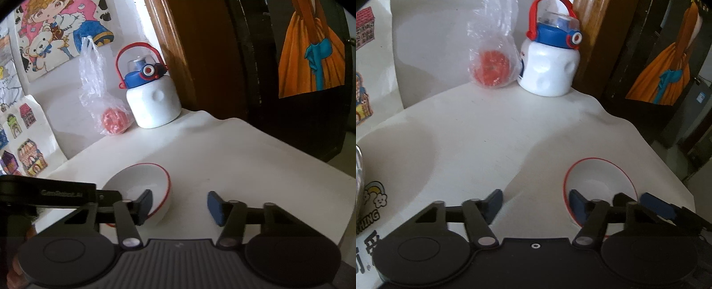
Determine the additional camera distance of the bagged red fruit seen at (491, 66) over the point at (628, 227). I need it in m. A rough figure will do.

about 0.18 m

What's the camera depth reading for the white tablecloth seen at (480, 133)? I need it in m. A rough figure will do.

about 0.22 m

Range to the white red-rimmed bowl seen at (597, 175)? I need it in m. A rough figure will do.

about 0.18 m

